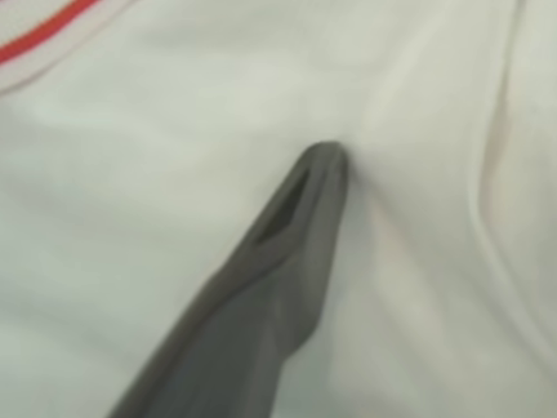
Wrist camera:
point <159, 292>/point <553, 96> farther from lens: point <159, 292>
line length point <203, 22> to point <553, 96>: 0.058 m
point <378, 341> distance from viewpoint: 0.098 m
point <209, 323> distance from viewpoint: 0.079 m
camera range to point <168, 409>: 0.072 m
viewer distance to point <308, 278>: 0.090 m
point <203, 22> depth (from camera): 0.107 m
